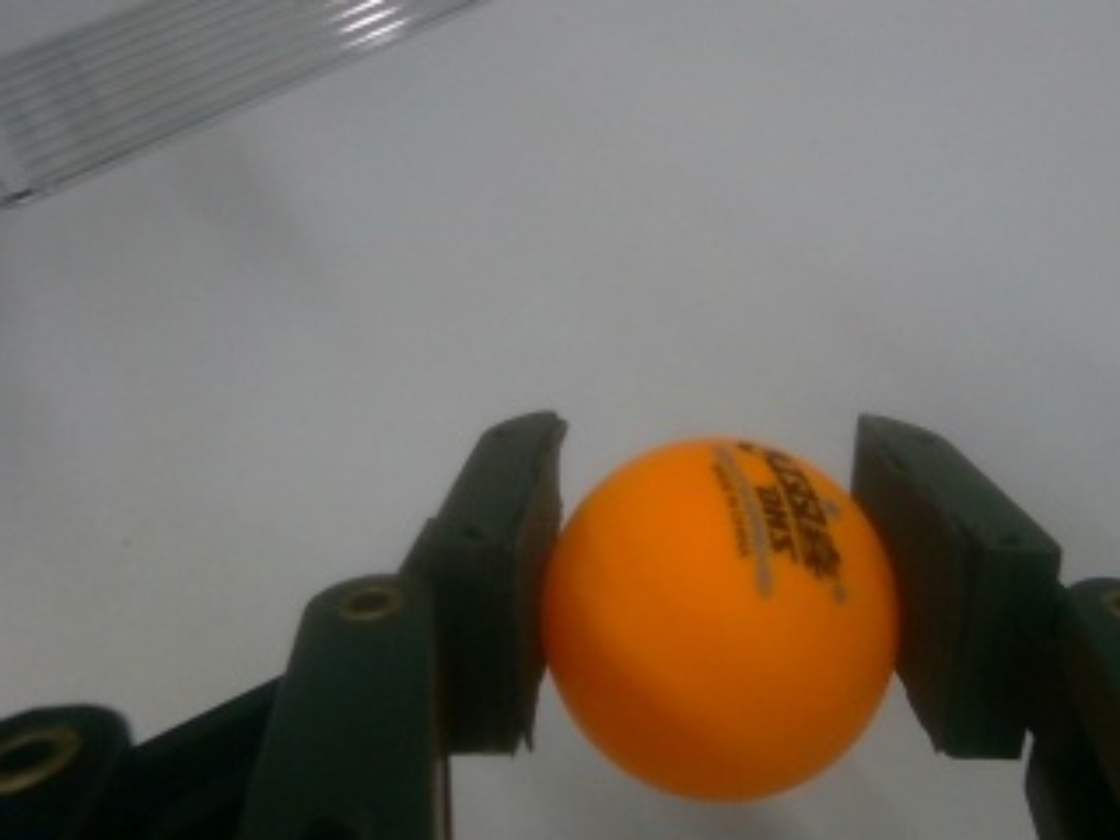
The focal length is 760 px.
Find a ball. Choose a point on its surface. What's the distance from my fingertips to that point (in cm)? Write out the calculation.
Where the fingertips would meet: pixel (695, 478), depth ≈ 11.2 cm
Ball: pixel (719, 617), depth ≈ 6.2 cm
Ahead = object depth − fingertip depth = 6.2 − 11.2 = -5.0 cm
Right of the fingertips ≈ -0.2 cm
Down from the fingertips ≈ 0.8 cm
Total distance = √(ahead² + right² + down²) = √((-5.0)² + (-0.2)² + 0.8²) = 5.1 cm
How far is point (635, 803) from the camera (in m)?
0.14
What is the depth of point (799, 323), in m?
0.20
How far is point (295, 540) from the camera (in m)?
0.17
